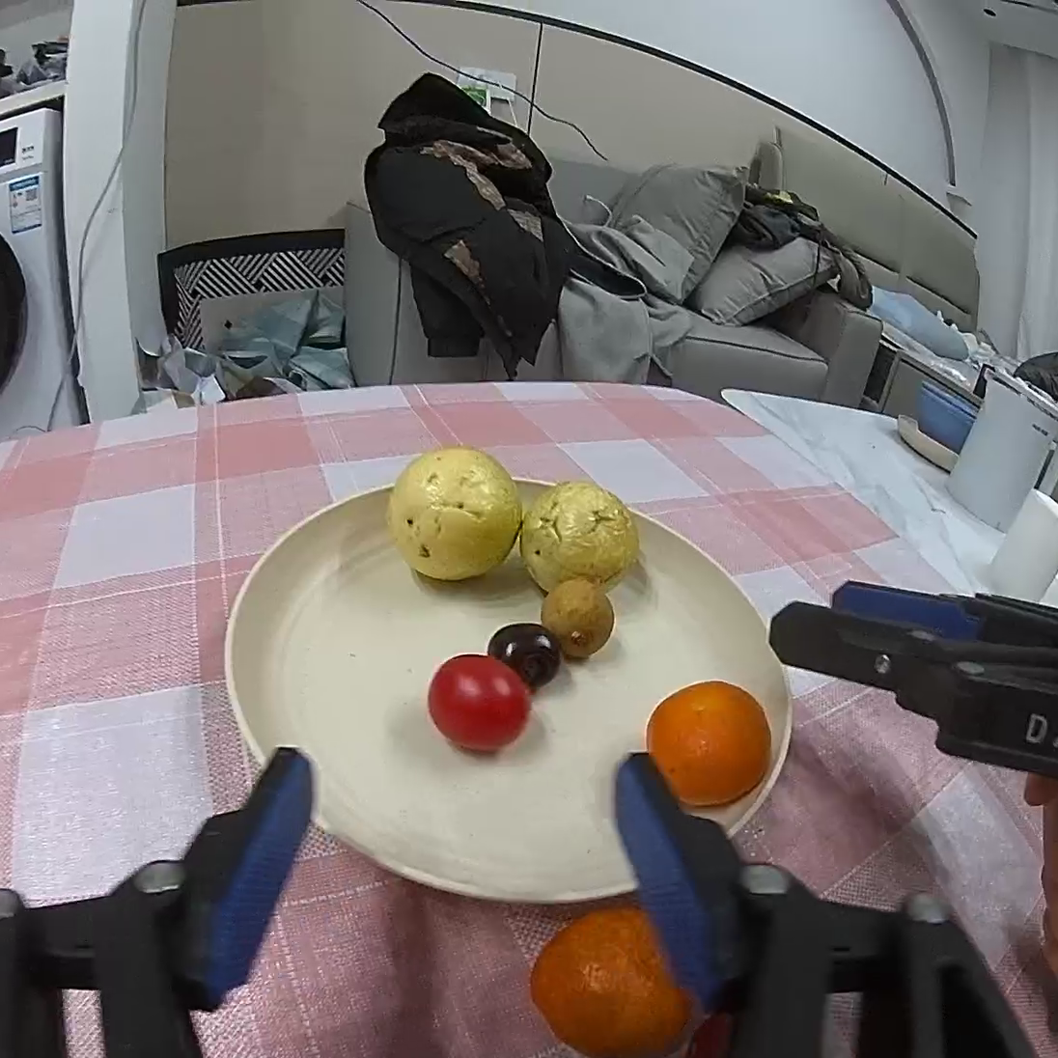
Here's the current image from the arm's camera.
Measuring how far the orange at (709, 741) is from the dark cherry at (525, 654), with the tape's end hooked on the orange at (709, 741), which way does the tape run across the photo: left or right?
left

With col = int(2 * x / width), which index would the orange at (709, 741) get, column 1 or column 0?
column 1

